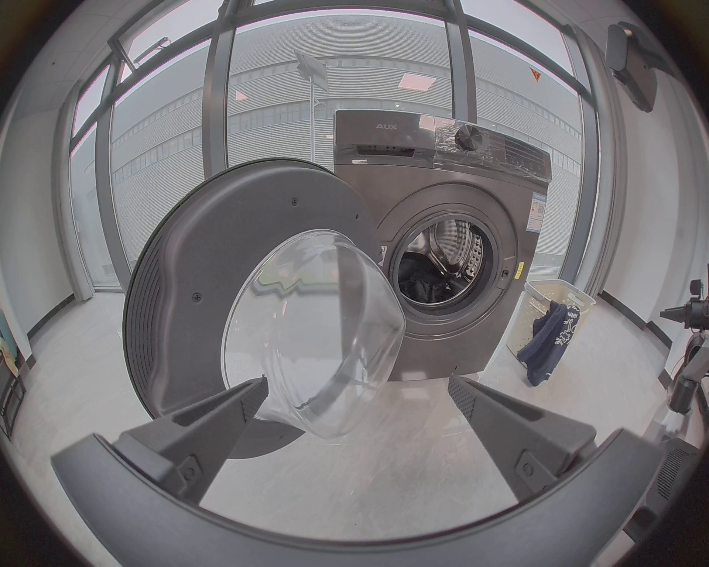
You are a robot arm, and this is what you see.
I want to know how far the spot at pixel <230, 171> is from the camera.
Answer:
It's roughly 13.7 cm from the lens.
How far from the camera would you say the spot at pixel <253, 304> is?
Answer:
17.0 cm.
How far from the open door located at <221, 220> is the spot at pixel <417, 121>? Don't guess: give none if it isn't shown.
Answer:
About 42.0 cm apart.
